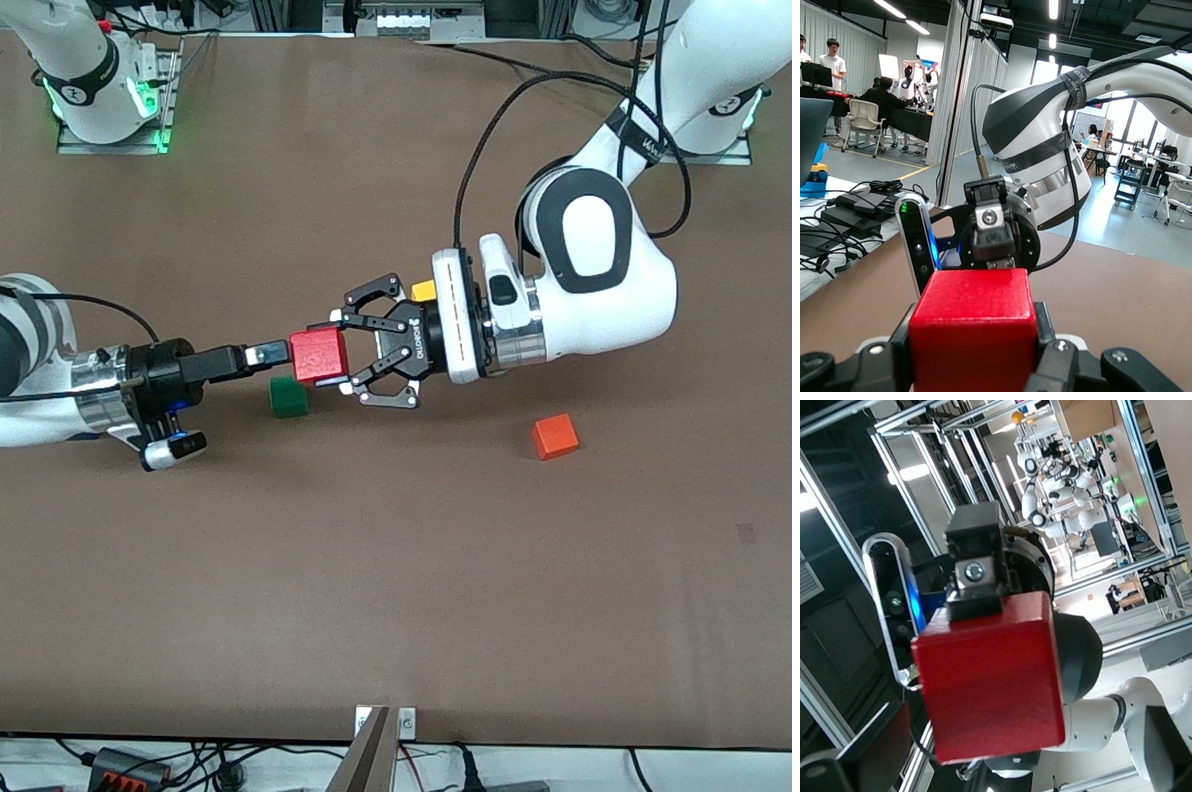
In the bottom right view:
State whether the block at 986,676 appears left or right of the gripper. Left.
